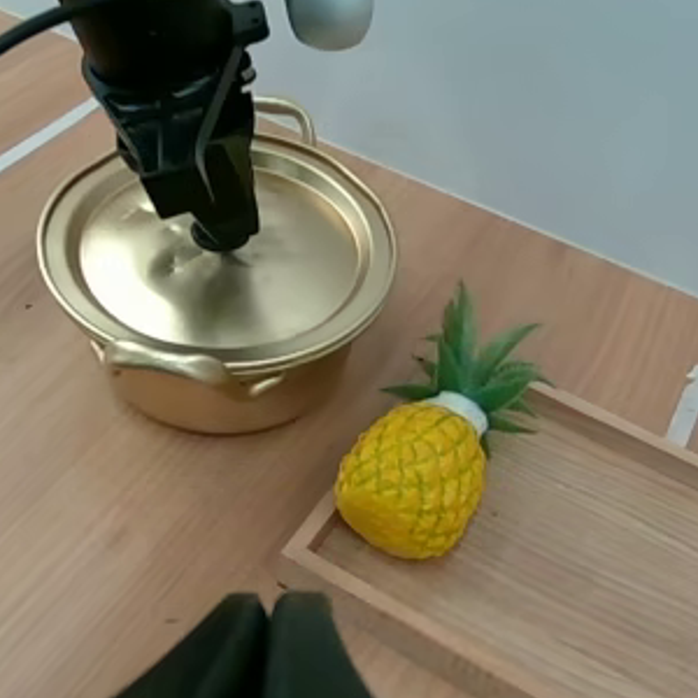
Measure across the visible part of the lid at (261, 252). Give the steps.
Physical size: about 16.4 cm
Opposite edges: (51, 285), (391, 232)
Size in pixels = sqrt((391 - 51)^2 + (285 - 232)^2) = 344 px
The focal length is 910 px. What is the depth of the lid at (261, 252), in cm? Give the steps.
Distance from the camera = focal length * physical size / size in pixels = 910 * 16.4 / 344 = 43.4 cm
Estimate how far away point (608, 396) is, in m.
0.498
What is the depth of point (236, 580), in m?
0.398
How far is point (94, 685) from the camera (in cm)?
35.9
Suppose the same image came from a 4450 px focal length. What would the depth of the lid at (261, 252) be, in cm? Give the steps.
Distance from the camera = focal length * physical size / size in pixels = 4450 * 16.4 / 344 = 212.2 cm
